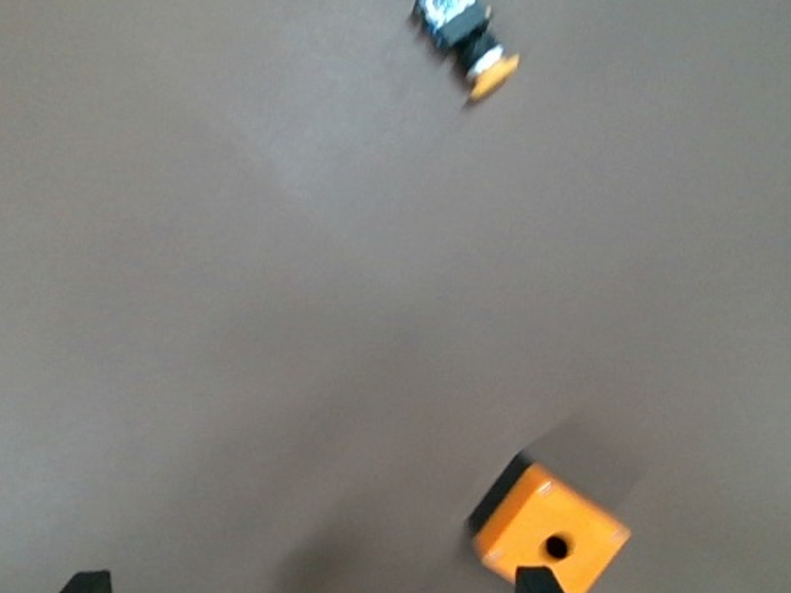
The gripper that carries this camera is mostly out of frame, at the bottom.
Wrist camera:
<question>Please estimate how far the orange box near (534, 519) lies ahead of the gripper tips along its pointing axis.
(A) 3.7 inches
(B) 11.8 inches
(C) 2.1 inches
(D) 6.6 inches</question>
<answer>(B) 11.8 inches</answer>
<question>what sideways move puts the gripper in line with the orange box near (534, 519)?
(A) 5.3 inches to the left
(B) 5.3 inches to the right</question>
<answer>(B) 5.3 inches to the right</answer>
